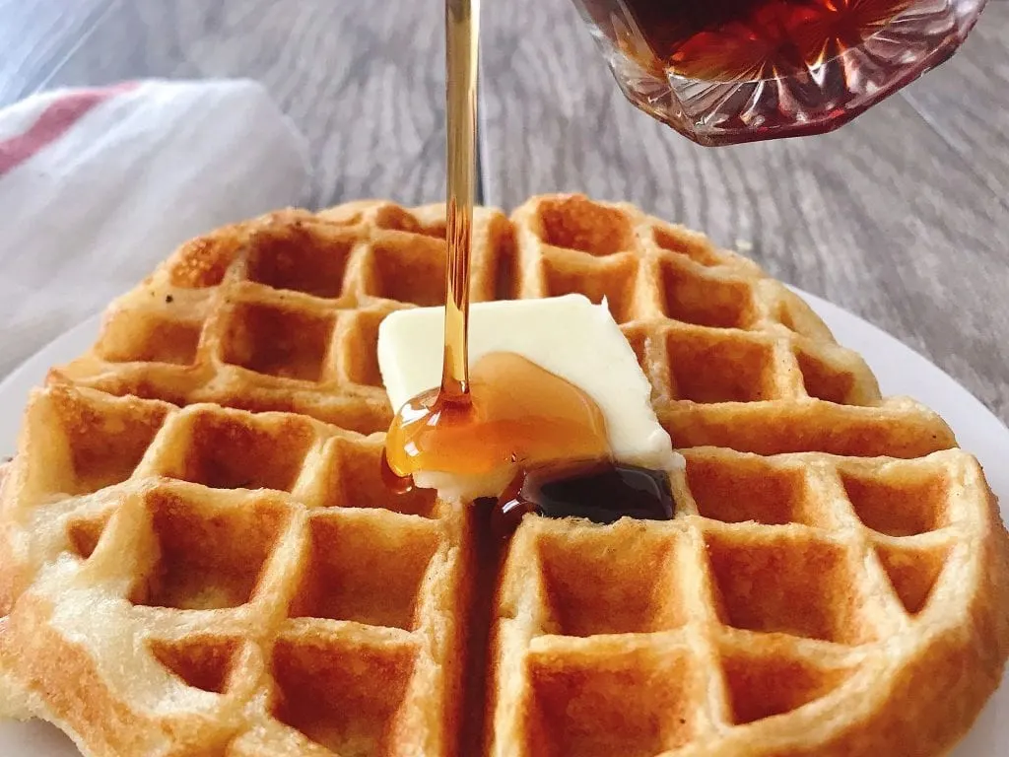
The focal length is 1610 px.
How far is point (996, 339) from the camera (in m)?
0.288
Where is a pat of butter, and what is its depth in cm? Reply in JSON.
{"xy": [551, 349], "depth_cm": 22.1}
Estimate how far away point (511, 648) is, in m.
0.192
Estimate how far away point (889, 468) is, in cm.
21.4
